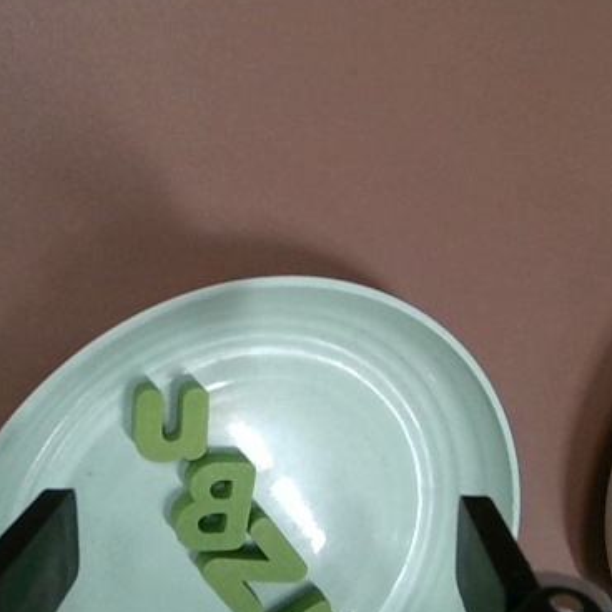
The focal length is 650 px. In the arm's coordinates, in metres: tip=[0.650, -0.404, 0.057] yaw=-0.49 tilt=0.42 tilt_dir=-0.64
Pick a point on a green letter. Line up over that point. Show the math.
Green letter: pixel (188, 441)
Spot straight below the gripper: (214, 450)
Gap right in the image: about -0.009 m
Gap up in the image: about 0.006 m
Image right, in the arm's axes = (cos(yaw), sin(yaw)) = (cos(-0.49), sin(-0.49)) = (0.882, -0.471)
Image up, in the arm's axes = (-sin(yaw), cos(yaw)) = (0.471, 0.882)
Move = gap right * image right + gap up * image up = -0.009 * (0.882, -0.471) + 0.006 * (0.471, 0.882) = (-0.005, 0.010) m
New position = tip + move = (0.650, -0.404) + (-0.005, 0.010) = (0.645, -0.394) m
Distance to move = sqrt((-0.005)^2 + 0.010^2) = 0.011 m
Already lined up (within 0.02 m)? 0.011 < 0.02, so yes
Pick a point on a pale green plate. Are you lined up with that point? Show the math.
Pale green plate: pixel (365, 419)
Spot straight below the gripper: (214, 450)
Gap right in the image: about 0.058 m
Gap up in the image: about 0.000 m
Image right, in the arm's axes = (cos(yaw), sin(yaw)) = (cos(-0.49), sin(-0.49)) = (0.882, -0.471)
Image up, in the arm's axes = (-sin(yaw), cos(yaw)) = (0.471, 0.882)
Move = gap right * image right + gap up * image up = 0.058 * (0.882, -0.471) + 0.000 * (0.471, 0.882) = (0.051, -0.027) m
New position = tip + move = (0.650, -0.404) + (0.051, -0.027) = (0.701, -0.431) m
Distance to move = sqrt(0.051^2 + (-0.027)^2) = 0.058 m
Lined up (within 0.02 m)? 0.058 >= 0.02, so no
